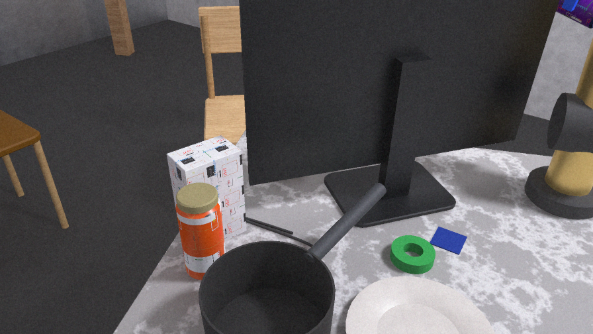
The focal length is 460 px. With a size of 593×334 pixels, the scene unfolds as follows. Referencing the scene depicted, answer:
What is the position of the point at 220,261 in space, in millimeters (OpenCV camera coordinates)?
(-102, 127, 612)

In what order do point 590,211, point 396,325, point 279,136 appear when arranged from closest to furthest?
point 396,325 < point 279,136 < point 590,211

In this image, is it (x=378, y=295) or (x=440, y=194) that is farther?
(x=440, y=194)

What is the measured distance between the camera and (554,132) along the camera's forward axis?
817 millimetres

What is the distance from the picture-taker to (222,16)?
184.5 cm

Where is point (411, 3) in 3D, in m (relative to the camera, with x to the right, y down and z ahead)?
(0.175, -0.248, 0.693)

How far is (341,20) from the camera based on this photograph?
67.2 centimetres

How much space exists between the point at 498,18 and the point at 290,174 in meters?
0.433

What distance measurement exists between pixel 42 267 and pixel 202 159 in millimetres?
1452

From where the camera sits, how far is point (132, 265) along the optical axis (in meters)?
1.801

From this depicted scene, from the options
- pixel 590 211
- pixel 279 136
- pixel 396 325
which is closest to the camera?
pixel 396 325

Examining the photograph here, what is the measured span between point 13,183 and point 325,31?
2.004 metres

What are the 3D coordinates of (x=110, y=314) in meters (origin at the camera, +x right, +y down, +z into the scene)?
(-0.654, 0.519, 1.604)

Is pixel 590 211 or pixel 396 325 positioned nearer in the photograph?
pixel 396 325

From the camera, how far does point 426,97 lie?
2.617 ft

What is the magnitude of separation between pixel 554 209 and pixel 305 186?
1.527ft

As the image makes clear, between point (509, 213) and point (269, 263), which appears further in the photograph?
point (509, 213)

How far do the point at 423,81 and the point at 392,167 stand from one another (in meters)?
0.166

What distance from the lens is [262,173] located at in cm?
77.5

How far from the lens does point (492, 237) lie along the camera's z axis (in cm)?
79.3

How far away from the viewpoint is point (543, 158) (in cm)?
101.2

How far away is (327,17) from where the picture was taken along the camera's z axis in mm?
664

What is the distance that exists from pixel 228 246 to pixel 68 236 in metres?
1.460
